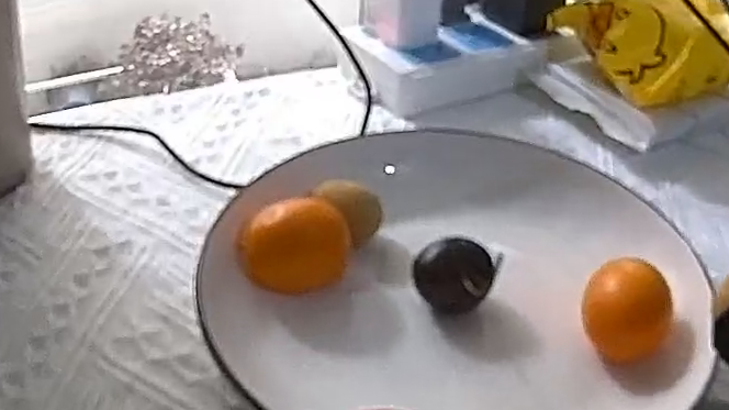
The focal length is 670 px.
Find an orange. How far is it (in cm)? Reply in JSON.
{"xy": [625, 307], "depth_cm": 20.7}
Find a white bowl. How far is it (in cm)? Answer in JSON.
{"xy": [338, 351], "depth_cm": 22.2}
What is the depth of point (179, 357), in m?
0.223
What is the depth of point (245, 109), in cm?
35.2
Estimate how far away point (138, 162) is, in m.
0.310
